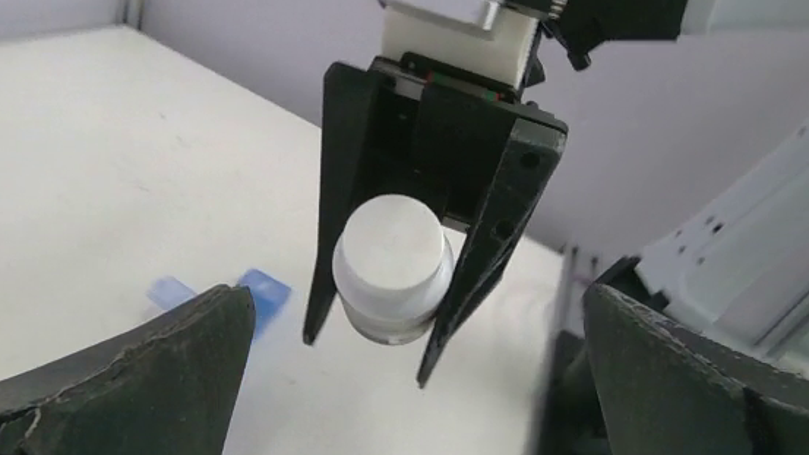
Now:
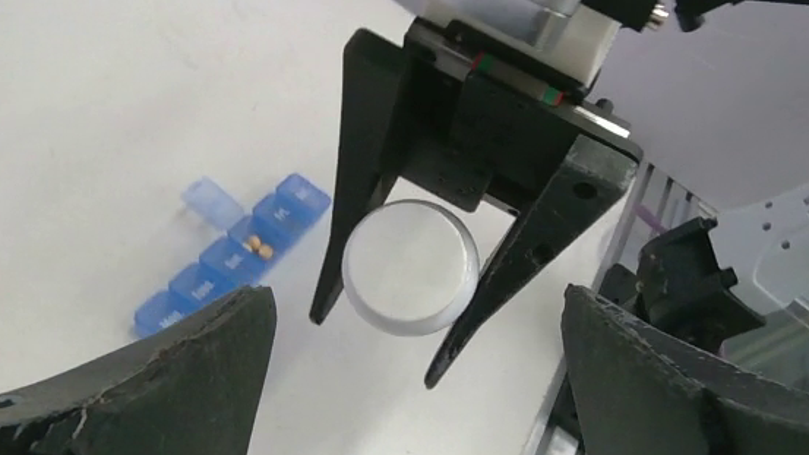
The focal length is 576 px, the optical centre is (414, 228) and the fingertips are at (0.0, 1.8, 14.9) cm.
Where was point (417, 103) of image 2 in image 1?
[381, 137]
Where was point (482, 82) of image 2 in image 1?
[435, 92]
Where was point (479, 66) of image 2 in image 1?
[431, 81]
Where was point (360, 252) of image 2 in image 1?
[352, 236]
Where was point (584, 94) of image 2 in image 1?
[515, 95]
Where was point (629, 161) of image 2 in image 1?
[559, 133]
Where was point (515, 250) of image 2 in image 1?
[481, 233]
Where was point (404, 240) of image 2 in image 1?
[389, 220]
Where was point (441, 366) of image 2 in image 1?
[431, 357]
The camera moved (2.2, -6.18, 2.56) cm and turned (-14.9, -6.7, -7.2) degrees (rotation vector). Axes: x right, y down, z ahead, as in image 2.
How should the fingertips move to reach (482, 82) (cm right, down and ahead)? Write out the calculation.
Same point in image 1: (435, 92)
Lens distortion: small
Corrected for the turn = (435, 92) rotated by (14.9, 6.7, 7.2) degrees = (538, -75)
Shift in y = -75 - 82 = -157 px
Pixels from centre = -75 - 228 = -303 px
Depth = (focal length * move down - pixels from centre * move ahead) / shift = (576 * (-6.18) - (-303) * 2.56) / (-157) = (-3559.68 - (-775.68)) / (-157) = -2784 / (-157) = 17.7 cm
Right of the camera = (x - centre x) * depth / focal length = (482 - 414) * 17.7 / 576 = 2.1 cm
Down from the camera = (y - centre y) * depth / focal length = (82 - 228) * 17.7 / 576 = -4.5 cm
From the fingertips = (right, down, depth) - fingertips = (2.1, -4.5, 17.7) - (0.0, 1.8, 14.9) = (2.1, -6.3, 2.8) cm
Would closing now pinch that exact spot? no
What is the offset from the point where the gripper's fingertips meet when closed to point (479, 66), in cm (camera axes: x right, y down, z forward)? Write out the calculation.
Same point in image 1: (431, 81)
Lens distortion: small
Corrected for the turn = (431, 81) rotated by (14.9, 6.7, 7.2) degrees = (536, -89)
Shift in y = -89 - 66 = -155 px
Pixels from centre = -89 - 228 = -317 px
Depth = (focal length * move down - pixels from centre * move ahead) / shift = (576 * (-6.18) - (-317) * 2.56) / (-155) = (-3559.68 - (-811.52)) / (-155) = -2748.16 / (-155) = 17.7 cm
Right of the camera = (x - centre x) * depth / focal length = (479 - 414) * 17.7 / 576 = 2.0 cm
Down from the camera = (y - centre y) * depth / focal length = (66 - 228) * 17.7 / 576 = -5.0 cm
From the fingertips = (right, down, depth) - fingertips = (2.0, -5.0, 17.7) - (0.0, 1.8, 14.9) = (2.0, -6.8, 2.8) cm
Would closing now pinch that exact spot? no
